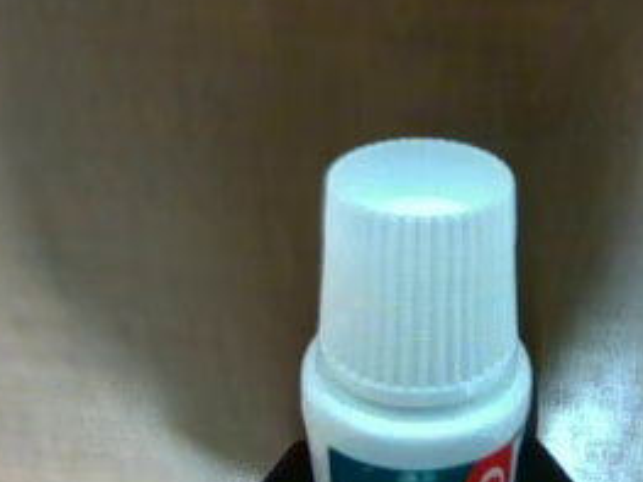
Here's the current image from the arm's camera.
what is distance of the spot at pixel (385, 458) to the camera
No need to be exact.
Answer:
7 cm
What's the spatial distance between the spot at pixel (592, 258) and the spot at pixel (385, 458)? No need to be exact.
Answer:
3 cm
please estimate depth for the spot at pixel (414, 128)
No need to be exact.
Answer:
8 cm
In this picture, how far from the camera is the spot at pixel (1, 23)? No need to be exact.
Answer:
8 cm
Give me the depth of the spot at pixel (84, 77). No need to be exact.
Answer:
8 cm
